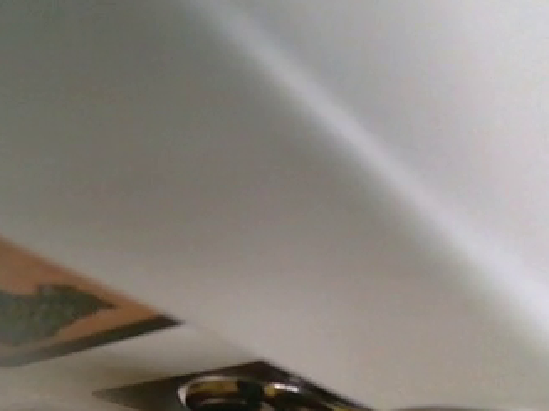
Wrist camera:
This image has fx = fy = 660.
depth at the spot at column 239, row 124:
39 mm
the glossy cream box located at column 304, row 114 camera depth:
40 mm
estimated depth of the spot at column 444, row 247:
47 mm
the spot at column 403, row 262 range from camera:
48 mm
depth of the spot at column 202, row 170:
41 mm
